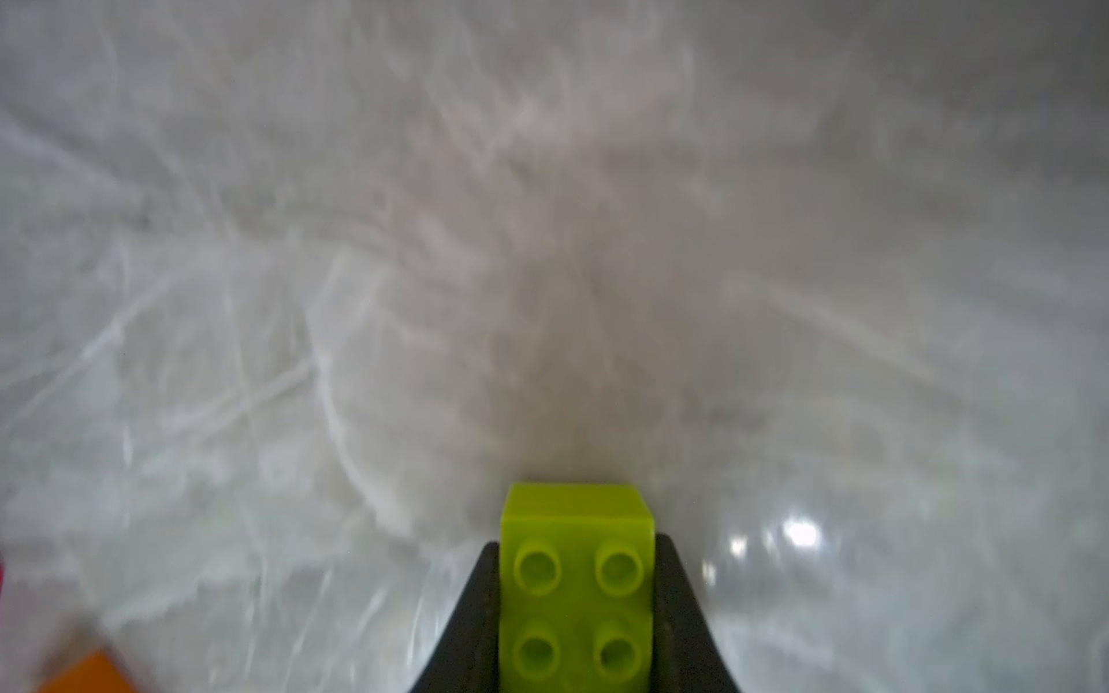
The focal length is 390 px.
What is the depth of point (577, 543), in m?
0.08
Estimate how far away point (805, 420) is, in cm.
9.4
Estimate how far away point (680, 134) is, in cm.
9.3
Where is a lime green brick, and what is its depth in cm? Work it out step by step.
Pixel: (575, 530)
Opposite edges: (501, 587), (651, 589)
Size in pixels = sqrt((651 - 501)^2 + (589 - 587)^2) = 150 px
Physical size: about 3.0 cm
Depth = focal length * physical size / size in pixels = 390 * 3.0 / 150 = 7.8 cm
